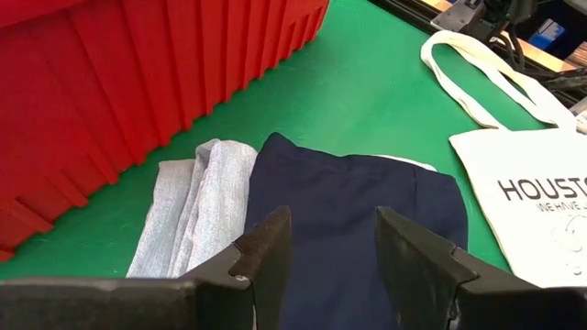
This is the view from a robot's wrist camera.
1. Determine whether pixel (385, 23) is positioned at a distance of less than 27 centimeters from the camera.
no
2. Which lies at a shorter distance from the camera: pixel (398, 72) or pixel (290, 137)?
pixel (290, 137)
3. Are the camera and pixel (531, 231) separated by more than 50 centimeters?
no
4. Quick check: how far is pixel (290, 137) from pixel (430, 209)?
17.7 centimeters
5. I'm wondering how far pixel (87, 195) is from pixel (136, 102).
10.7 centimeters
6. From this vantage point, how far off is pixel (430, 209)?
28.1 centimeters
